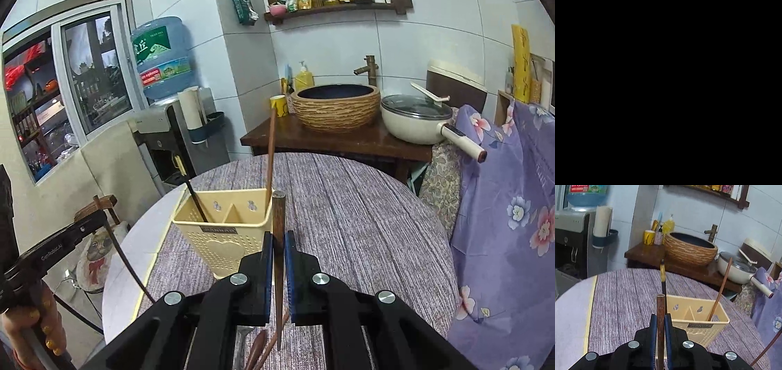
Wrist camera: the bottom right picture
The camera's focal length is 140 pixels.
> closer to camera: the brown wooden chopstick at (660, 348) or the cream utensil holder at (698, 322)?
brown wooden chopstick
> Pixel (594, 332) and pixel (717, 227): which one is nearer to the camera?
pixel (594, 332)
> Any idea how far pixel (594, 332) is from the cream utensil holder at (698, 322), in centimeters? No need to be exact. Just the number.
28
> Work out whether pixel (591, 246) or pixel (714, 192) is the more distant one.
pixel (714, 192)
